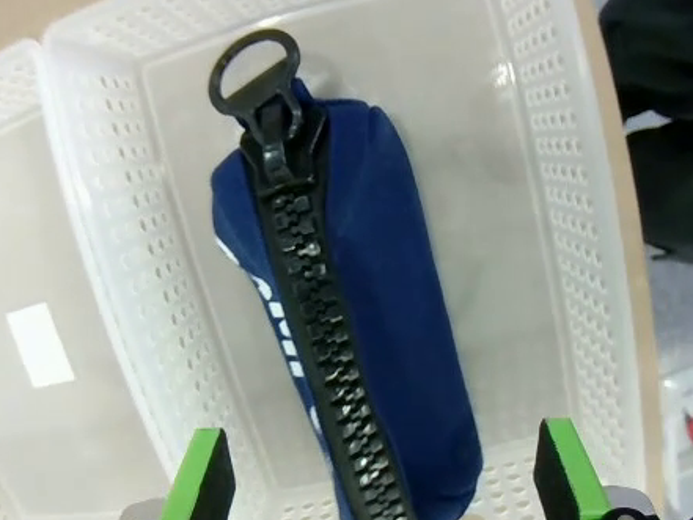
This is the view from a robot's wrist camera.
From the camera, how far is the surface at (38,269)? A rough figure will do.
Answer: Approximately 31 centimeters.
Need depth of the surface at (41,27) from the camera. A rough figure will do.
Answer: Approximately 27 centimeters.
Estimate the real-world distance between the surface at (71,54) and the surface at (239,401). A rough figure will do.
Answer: Approximately 20 centimeters.
